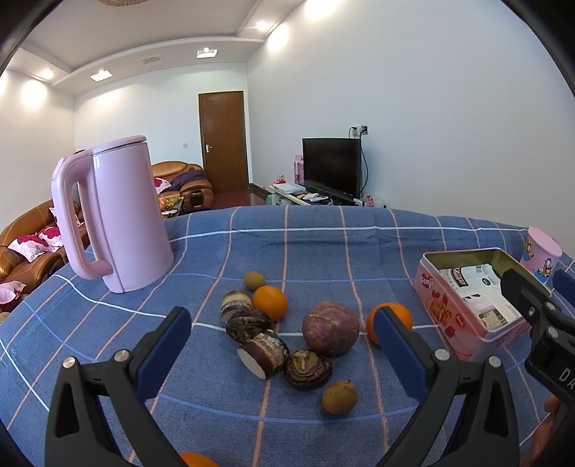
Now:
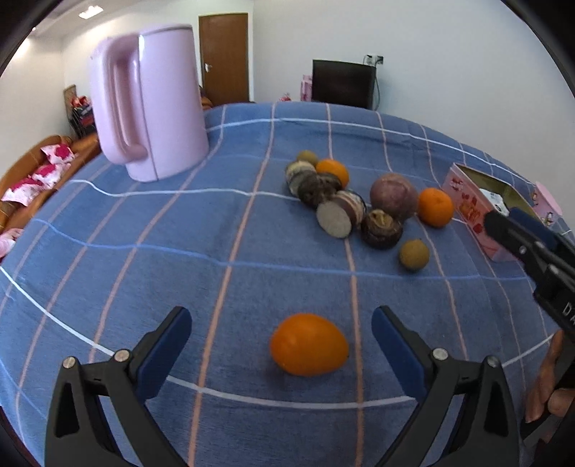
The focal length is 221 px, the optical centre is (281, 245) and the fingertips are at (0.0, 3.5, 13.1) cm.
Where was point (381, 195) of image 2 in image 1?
[308, 332]
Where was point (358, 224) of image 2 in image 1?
[276, 369]
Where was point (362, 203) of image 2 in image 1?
[281, 346]
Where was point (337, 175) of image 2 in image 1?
[269, 307]
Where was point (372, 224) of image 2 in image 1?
[293, 367]
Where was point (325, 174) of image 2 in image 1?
[251, 312]
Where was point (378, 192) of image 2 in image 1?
[306, 329]
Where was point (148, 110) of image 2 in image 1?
[108, 229]
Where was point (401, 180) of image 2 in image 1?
[330, 315]
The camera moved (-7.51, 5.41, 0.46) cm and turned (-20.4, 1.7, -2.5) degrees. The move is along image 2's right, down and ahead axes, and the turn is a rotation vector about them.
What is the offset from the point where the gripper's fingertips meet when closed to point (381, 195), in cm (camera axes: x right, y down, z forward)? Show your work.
Match in image 1: (308, 332)
Lens distortion: too large to triangulate
Estimated depth ≈ 18.0 cm
Right of the camera ≈ 9.1 cm
Down from the camera ≈ -4.6 cm
Offset = (right, down, depth) - fingertips = (9.1, -4.6, 18.0) - (0.0, 3.5, 13.1) = (9.1, -8.1, 4.9) cm
Between the fingers? no
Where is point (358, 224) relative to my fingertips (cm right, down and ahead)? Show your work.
Match in image 1: (276, 369)
Lens distortion: significant, but it mostly cancels in the depth
Corrected for the turn = (276, 369) rotated by (20.4, -1.7, 2.5) degrees = (267, 279)
Disparity in x = 267 - 358 = -91 px
Pixels from centre = 267 - 281 = -14 px
Depth = (focal length × move right - pixels from centre × move ahead) / disparity = (221 × (-7.51) - (-14) × 0.46) / (-91) = (-1659.71 - (-6.44)) / (-91) = -1653.27 / (-91) = 18.2 cm
Right of the camera ≈ 6.7 cm
Down from the camera ≈ -1.8 cm
Offset = (right, down, depth) - fingertips = (6.7, -1.8, 18.2) - (0.0, 3.5, 13.1) = (6.7, -5.3, 5.1) cm
Between the fingers? no
